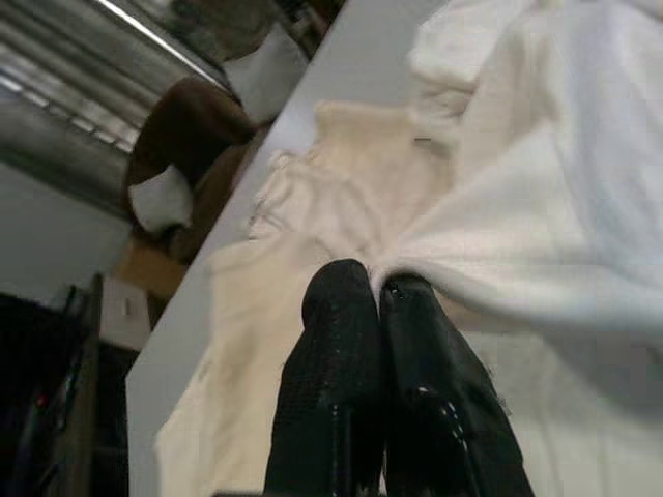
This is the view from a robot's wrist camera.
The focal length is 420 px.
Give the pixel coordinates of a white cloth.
488,227
